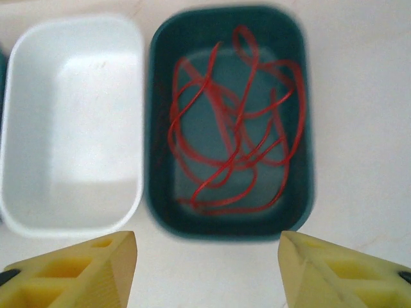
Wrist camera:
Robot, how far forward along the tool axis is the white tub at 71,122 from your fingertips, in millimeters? 252 millimeters
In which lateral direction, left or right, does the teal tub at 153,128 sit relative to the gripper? left
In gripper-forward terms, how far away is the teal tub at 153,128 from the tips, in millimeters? 185 millimeters
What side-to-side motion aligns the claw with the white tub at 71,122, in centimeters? 18.3 centimeters to the left
